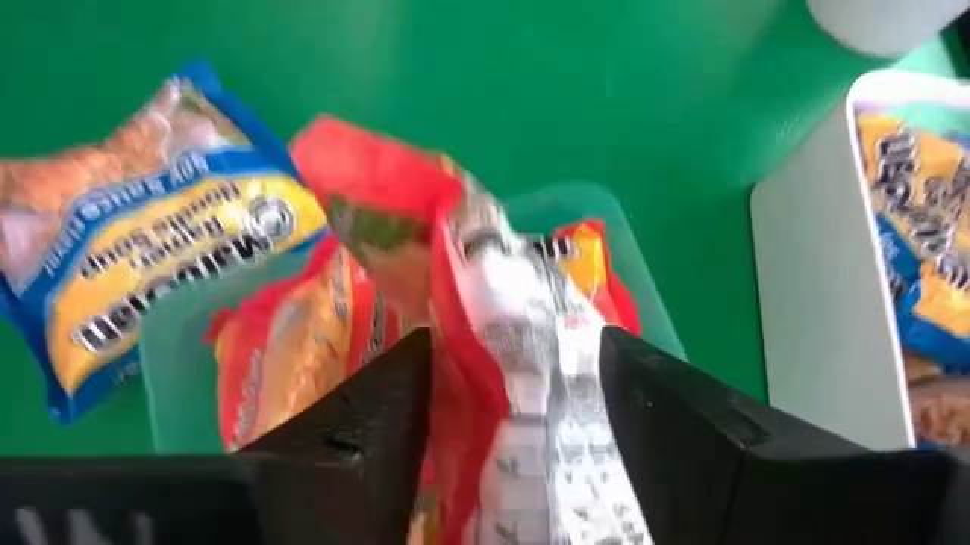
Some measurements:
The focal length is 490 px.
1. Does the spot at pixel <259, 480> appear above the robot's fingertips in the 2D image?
No.
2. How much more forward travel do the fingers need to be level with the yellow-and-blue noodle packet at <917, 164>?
Looks like 12.4 centimeters.
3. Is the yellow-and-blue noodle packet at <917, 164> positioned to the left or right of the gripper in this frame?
The answer is right.
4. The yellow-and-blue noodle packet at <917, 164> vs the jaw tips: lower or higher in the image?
In the image, the yellow-and-blue noodle packet at <917, 164> appears higher than the jaw tips.
